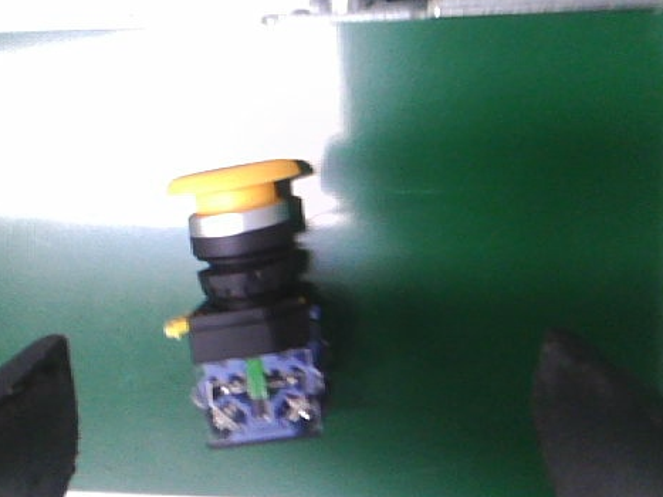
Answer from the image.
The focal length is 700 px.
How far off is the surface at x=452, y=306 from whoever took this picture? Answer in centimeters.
around 21.6 centimeters
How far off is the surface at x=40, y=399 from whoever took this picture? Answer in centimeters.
around 10.0 centimeters
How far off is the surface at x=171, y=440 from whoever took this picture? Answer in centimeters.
around 22.7 centimeters
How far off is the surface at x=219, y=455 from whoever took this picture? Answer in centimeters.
around 22.6 centimeters
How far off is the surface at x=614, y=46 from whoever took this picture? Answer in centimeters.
around 20.6 centimeters
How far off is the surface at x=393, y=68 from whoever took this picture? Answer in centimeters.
around 21.0 centimeters
